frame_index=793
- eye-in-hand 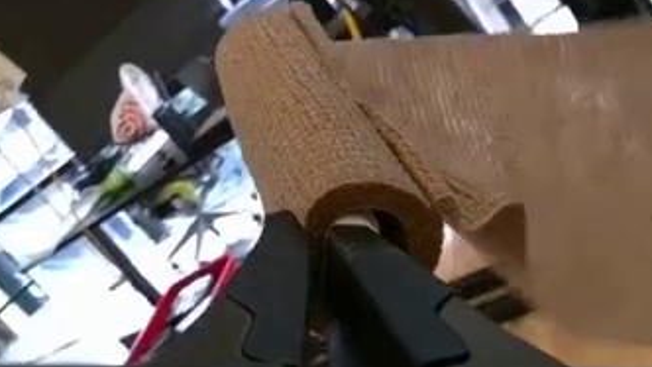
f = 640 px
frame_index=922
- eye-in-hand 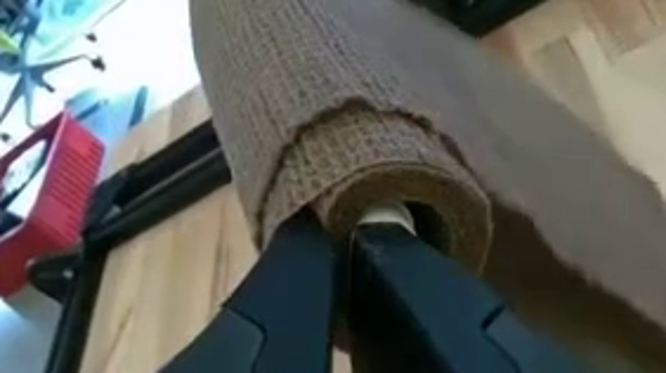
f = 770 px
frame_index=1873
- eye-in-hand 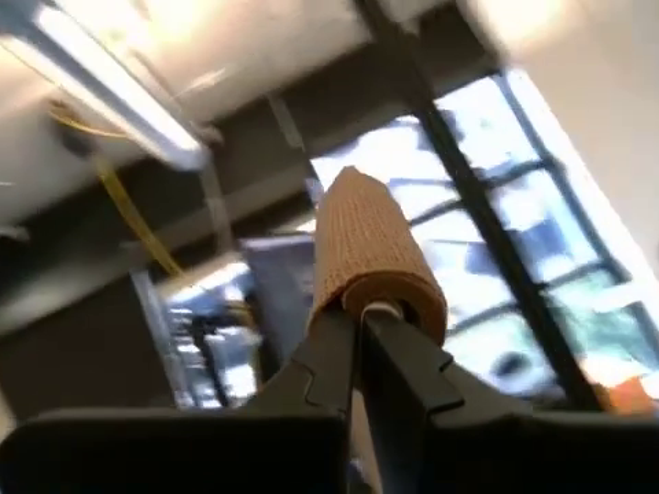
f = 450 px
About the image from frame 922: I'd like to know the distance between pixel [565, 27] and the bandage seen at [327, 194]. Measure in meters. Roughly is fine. roughly 0.4 m
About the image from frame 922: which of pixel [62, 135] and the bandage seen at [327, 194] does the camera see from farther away It's pixel [62, 135].
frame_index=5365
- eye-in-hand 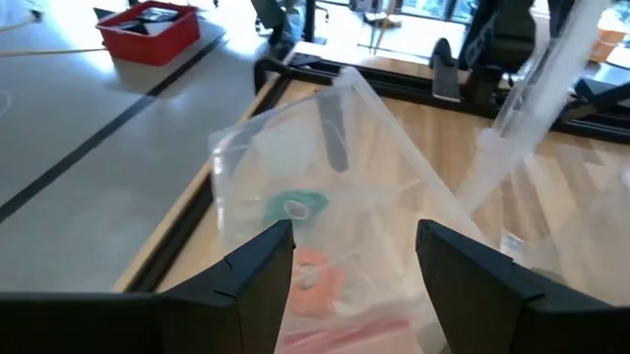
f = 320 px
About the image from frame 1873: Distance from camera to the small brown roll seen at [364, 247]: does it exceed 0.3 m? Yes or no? No
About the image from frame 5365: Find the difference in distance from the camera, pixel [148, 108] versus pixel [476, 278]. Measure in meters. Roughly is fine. 1.8 m farther.
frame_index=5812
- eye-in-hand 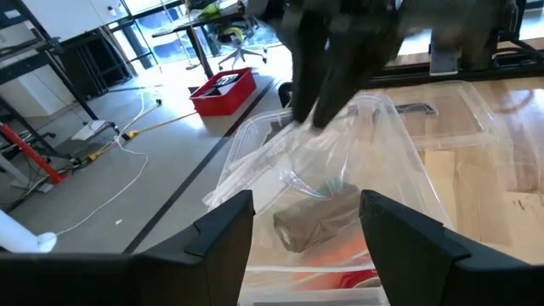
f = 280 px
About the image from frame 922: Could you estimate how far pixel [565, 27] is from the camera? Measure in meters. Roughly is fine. Approximately 0.5 m.
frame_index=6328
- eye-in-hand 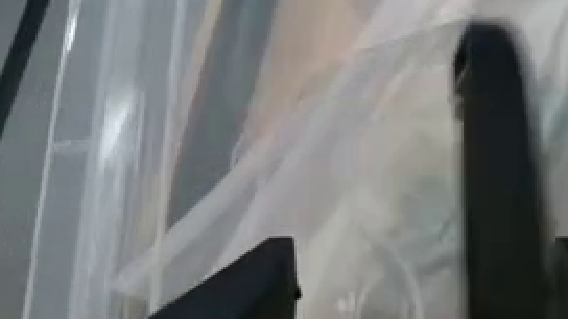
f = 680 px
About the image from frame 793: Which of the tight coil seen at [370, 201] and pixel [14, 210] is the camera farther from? Pixel [14, 210], it's more distant.
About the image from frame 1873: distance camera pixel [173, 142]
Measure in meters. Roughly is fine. Maybe 2.7 m.
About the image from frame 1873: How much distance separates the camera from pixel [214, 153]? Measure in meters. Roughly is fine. 3.6 m.
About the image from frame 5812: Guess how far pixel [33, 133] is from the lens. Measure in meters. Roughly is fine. Its depth is about 2.6 m.
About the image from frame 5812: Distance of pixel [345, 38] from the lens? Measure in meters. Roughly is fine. About 0.2 m.
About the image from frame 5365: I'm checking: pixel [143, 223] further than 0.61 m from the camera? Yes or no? Yes
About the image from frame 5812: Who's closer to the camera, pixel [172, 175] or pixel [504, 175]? Pixel [504, 175], it seems.
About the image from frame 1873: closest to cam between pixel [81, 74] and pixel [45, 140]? pixel [81, 74]
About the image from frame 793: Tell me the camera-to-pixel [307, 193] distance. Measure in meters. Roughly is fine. Looks like 0.1 m.
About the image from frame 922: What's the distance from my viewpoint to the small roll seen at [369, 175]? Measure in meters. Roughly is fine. That's 0.1 m.
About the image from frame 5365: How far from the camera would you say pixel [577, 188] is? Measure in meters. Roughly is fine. The camera is 0.5 m from pixel [577, 188].
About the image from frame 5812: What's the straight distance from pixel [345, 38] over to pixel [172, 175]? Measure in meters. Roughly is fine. Estimated: 2.0 m.
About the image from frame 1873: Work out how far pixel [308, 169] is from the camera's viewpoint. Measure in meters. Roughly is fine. That's 3.5 m.
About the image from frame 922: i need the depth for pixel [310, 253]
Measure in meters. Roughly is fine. About 0.1 m.
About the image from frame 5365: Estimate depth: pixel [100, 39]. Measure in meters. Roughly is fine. I'd say 2.5 m.
